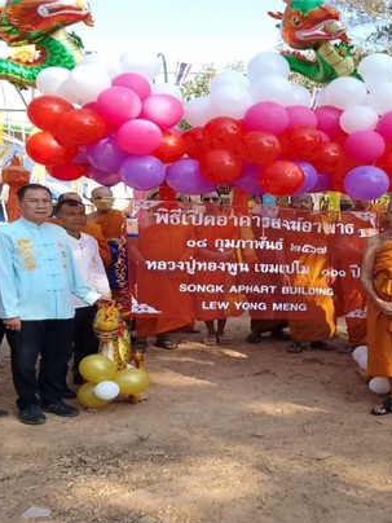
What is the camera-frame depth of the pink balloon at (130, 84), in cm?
452.3
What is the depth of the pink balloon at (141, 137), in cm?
445.5
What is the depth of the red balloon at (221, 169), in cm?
453.9
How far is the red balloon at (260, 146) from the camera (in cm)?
445.3
